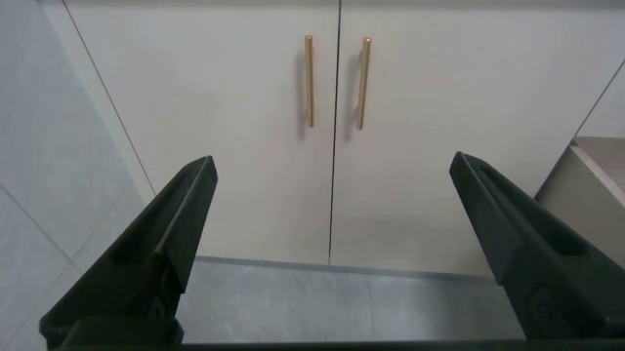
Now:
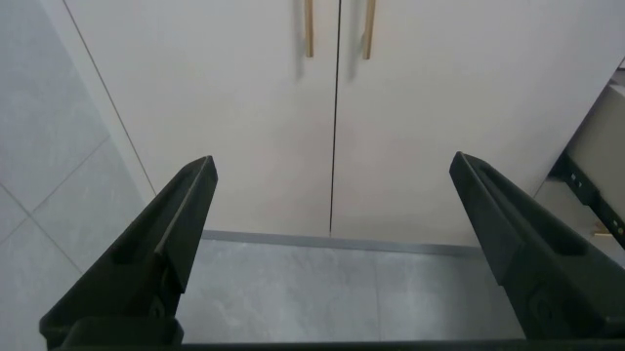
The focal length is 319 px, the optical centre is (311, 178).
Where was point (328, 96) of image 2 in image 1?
[327, 152]
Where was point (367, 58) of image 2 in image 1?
[360, 127]
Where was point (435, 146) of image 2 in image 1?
[421, 192]
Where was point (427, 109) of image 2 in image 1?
[413, 164]
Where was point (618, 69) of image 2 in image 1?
[577, 133]
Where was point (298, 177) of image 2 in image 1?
[300, 216]
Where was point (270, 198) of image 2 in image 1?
[275, 232]
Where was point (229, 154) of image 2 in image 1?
[239, 196]
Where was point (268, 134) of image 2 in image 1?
[273, 181]
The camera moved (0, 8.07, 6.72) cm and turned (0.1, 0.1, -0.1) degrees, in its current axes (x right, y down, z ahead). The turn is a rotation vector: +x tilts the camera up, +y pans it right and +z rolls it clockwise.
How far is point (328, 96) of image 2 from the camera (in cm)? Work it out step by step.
Same point in image 1: (327, 152)
Lens distortion: small
Without the rotation = (327, 152) rotated by (-0.1, -0.1, 0.1) degrees = (326, 153)
Shift in y = 153 − 96 = 57 px
Pixels from centre = 153 − 178 = -25 px
Depth = (focal length × move down − pixels from centre × move ahead) ÷ shift = (319 × 8.07 − (-25) × 6.72) ÷ 57 = (2574.33 − (-168)) ÷ 57 = 2742.33 ÷ 57 = 48.1 cm
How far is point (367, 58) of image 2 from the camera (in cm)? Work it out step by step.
Same point in image 1: (360, 127)
Lens distortion: small
Without the rotation = (360, 127) rotated by (-0.1, -0.1, 0.1) degrees = (360, 128)
Shift in y = 128 − 58 = 70 px
Pixels from centre = 128 − 178 = -50 px
Depth = (focal length × move down − pixels from centre × move ahead) ÷ shift = (319 × 8.07 − (-50) × 6.72) ÷ 70 = (2574.33 − (-336)) ÷ 70 = 2910.33 ÷ 70 = 41.6 cm
